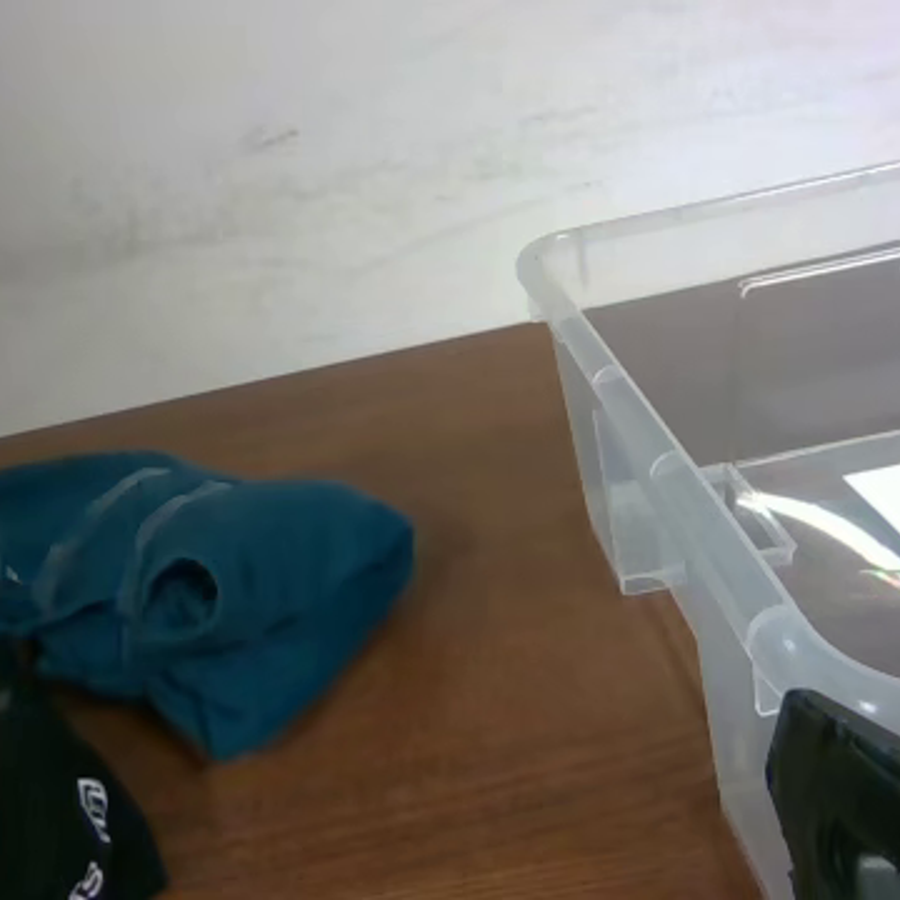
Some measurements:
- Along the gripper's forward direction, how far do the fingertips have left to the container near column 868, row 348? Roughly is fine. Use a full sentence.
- Only counting the approach direction, the container near column 868, row 348 is forward of the fingertip plane by 296 millimeters.
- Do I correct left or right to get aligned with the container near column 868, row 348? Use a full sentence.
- The container near column 868, row 348 lies to the gripper's right.
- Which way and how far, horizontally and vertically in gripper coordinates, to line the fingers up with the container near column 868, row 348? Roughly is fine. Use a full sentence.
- To line the gripper up with the container near column 868, row 348 in its own frame, it should move 229 millimeters right and 52 millimeters down.
